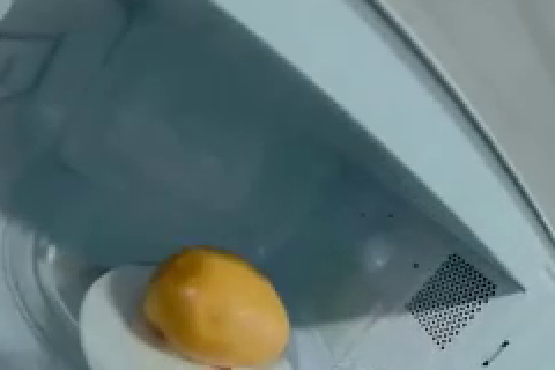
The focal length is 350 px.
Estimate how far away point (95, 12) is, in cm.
21.3
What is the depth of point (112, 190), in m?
0.336
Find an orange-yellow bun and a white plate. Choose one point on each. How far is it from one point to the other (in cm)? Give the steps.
Orange-yellow bun: at (213, 308), depth ≈ 17.7 cm
White plate: at (109, 313), depth ≈ 18.3 cm
Difference in the image plane ≈ 6.2 cm
Depth difference = 18.3 − 17.7 = 0.6 cm
Straight-line distance = √(difference in the image plane² + depth difference²) = √(6.2² + 0.6²) = 6.2 cm
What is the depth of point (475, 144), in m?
0.122
